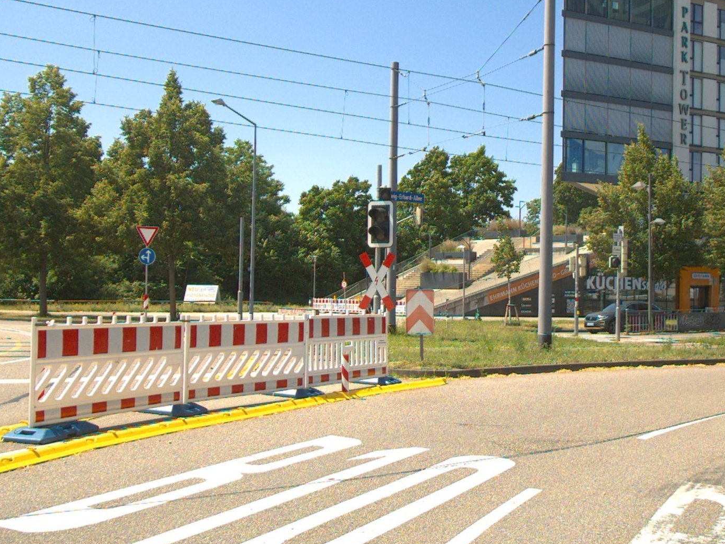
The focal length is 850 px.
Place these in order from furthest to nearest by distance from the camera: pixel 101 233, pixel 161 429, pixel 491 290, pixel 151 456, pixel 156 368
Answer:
pixel 491 290, pixel 101 233, pixel 156 368, pixel 161 429, pixel 151 456

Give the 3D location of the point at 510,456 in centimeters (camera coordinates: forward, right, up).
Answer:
(792, 139, -166)

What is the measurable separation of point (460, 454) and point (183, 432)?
3082mm

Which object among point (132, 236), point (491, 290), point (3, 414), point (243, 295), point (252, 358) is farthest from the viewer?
point (243, 295)

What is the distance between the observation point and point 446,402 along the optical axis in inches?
448

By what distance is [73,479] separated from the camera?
6.41 meters

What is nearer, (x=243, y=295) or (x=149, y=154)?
(x=149, y=154)

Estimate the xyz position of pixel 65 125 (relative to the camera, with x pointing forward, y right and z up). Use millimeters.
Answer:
(48476, -16448, 7763)

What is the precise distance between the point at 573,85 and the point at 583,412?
11.8 metres

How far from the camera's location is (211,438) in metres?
8.45

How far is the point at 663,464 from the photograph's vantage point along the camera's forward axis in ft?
25.6

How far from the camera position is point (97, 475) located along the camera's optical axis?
6677 mm

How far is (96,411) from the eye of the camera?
8.77m

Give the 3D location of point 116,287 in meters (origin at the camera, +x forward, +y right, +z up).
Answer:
(72.80, -20.57, -1.25)

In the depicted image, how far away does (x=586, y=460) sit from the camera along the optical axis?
7.78 metres

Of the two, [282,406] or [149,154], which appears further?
[149,154]

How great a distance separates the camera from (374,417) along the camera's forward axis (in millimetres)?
10027

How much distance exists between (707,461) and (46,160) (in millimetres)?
45151

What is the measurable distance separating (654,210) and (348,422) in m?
41.9

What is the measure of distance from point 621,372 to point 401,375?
5348 mm

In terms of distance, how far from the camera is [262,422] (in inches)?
372

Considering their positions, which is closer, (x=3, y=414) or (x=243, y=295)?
(x=3, y=414)

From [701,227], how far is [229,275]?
4389 cm
